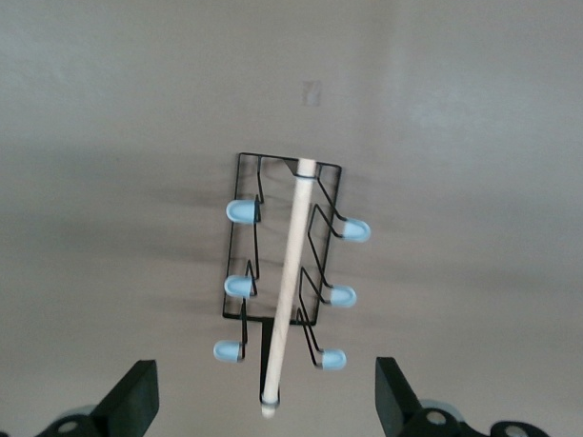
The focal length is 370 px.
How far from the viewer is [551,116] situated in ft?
1.555

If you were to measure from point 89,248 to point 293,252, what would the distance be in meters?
0.308

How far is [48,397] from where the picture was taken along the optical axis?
523mm

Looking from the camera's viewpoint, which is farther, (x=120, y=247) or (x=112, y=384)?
(x=112, y=384)

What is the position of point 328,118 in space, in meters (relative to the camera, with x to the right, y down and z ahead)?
(0.045, -0.123, 0.456)

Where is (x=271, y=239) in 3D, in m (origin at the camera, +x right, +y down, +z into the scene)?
(-0.026, 0.028, 0.489)

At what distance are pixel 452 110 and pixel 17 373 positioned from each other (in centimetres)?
68.7

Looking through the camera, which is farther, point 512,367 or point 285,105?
point 512,367

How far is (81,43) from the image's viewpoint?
41.8 cm

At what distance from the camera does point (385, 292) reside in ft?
1.702

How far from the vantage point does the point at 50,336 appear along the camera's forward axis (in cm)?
50.0

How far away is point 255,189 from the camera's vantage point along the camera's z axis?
0.471 m

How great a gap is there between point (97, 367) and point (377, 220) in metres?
0.444

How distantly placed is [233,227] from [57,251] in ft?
0.754

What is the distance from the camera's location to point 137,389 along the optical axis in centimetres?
12.9

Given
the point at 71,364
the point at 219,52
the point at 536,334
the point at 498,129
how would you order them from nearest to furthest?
the point at 219,52 < the point at 498,129 < the point at 71,364 < the point at 536,334

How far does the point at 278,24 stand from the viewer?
0.427 meters

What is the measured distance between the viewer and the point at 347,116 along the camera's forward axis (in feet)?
1.500

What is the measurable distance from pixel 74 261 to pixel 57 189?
0.095 metres

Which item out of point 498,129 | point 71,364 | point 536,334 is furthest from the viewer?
point 536,334

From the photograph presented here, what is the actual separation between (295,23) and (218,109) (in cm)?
13.3

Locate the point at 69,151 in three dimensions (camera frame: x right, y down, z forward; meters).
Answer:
(-0.269, -0.081, 0.445)

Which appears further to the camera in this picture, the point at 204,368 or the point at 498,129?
the point at 204,368
